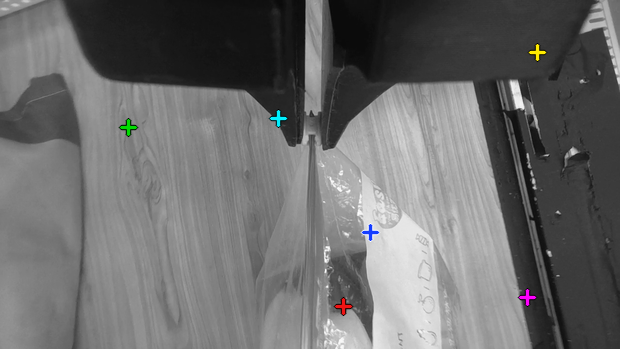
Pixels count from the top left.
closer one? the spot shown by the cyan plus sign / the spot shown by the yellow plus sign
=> The spot shown by the yellow plus sign.
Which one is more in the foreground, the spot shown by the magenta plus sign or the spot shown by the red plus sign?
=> The spot shown by the red plus sign.
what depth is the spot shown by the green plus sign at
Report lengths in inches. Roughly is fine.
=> 13 inches.
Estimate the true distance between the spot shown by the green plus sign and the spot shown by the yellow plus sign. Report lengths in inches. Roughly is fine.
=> 15 inches.
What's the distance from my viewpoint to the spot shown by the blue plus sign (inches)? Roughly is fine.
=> 6 inches.
